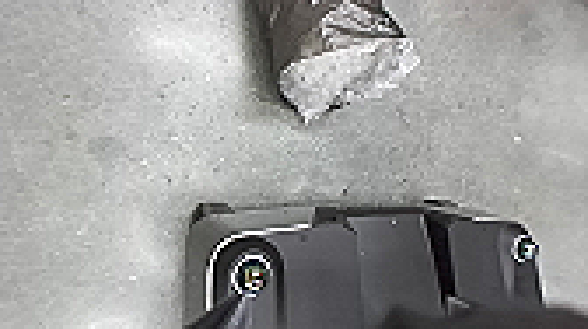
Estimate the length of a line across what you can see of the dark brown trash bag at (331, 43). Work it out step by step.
Real span ≈ 23.5 cm
Opposite edges: (275, 64), (394, 22)
Span in pixels = √((394 − 275)² + (64 − 22)²) = 126 px
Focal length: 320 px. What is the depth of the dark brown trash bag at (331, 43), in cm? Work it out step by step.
Distance = focal length × real span / span in pixels = 320 × 23.5 / 126 = 59.7 cm
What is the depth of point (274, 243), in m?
0.455
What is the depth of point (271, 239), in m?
0.454
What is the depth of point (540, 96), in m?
1.150
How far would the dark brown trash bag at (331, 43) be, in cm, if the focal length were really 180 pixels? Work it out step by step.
Distance = focal length × real span / span in pixels = 180 × 23.5 / 126 = 33.6 cm
